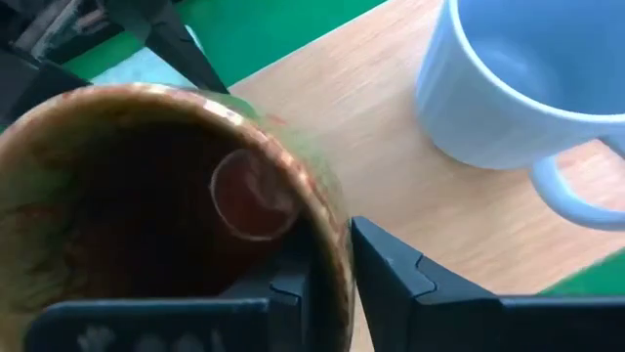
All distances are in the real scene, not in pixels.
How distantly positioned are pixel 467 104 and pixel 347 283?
9.3 cm

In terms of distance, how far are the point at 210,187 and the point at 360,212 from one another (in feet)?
0.270

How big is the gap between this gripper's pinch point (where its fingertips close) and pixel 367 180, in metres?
0.074

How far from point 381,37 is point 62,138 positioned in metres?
0.175

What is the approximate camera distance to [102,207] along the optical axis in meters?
0.111

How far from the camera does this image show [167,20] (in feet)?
0.446

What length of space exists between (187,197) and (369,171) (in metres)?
0.097

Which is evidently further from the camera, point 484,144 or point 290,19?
point 290,19

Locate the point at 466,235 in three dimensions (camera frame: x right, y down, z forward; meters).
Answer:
(0.083, 0.032, 0.170)

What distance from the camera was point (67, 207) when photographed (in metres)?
0.098

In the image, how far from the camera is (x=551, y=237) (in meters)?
0.166

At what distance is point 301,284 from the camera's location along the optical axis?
0.062m

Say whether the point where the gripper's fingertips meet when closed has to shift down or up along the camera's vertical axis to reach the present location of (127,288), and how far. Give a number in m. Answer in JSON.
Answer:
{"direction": "down", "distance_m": 0.022}

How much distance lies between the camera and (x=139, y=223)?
0.124 metres

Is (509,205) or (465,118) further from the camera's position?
(509,205)

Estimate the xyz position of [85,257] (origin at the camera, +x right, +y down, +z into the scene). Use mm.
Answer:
(-75, 27, 105)

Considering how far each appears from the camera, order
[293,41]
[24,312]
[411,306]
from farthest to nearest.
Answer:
[293,41], [24,312], [411,306]

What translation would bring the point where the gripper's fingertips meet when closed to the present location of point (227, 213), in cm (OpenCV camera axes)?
(-4.5, -0.3, 2.1)

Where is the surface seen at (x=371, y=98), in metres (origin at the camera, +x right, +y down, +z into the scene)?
(0.035, -0.046, 0.188)

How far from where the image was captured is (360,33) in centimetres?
19.9

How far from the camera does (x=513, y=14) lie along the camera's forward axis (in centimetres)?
15.9

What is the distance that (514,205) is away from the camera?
17.1cm

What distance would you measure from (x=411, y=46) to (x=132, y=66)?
1.115 feet

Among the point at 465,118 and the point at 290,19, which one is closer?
the point at 465,118

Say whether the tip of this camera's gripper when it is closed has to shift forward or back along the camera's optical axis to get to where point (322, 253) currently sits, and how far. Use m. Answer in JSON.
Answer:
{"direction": "back", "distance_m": 0.037}

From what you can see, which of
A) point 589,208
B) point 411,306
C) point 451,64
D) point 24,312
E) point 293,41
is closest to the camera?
point 411,306

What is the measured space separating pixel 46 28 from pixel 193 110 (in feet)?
0.313
